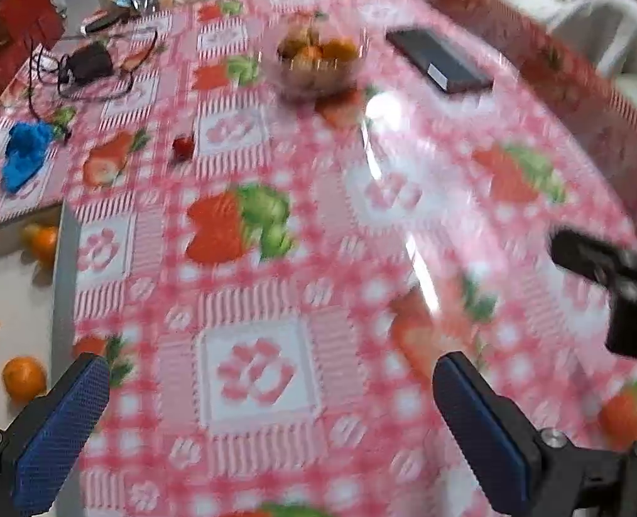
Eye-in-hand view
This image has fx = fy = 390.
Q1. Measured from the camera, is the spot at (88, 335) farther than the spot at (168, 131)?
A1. No.

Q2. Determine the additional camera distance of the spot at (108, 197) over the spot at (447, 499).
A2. Around 140 millimeters.

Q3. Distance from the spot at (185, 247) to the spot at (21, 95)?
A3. Around 496 millimeters.

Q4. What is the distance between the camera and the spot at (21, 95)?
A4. Around 457 millimeters.

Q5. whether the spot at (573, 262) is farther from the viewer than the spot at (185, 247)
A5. No.

